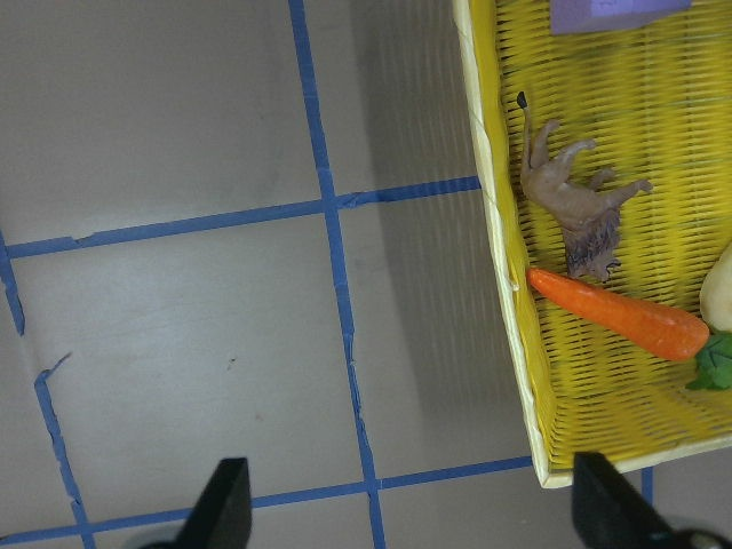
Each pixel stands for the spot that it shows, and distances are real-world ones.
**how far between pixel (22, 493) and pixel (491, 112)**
That's roughly 0.468m.

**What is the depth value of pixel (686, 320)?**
Somewhere near 0.380m.

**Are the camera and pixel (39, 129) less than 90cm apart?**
yes

